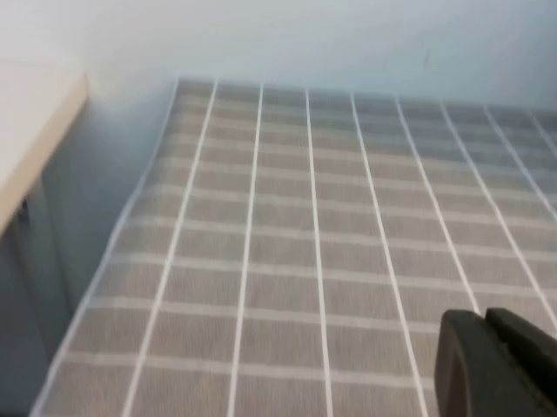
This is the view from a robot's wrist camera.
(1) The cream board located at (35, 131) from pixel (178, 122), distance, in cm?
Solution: 13 cm
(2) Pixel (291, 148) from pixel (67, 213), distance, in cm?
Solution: 37 cm
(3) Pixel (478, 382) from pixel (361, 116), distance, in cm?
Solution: 51 cm
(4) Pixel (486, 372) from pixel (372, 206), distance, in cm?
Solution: 36 cm
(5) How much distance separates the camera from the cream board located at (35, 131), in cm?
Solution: 48 cm
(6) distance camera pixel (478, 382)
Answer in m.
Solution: 0.08 m
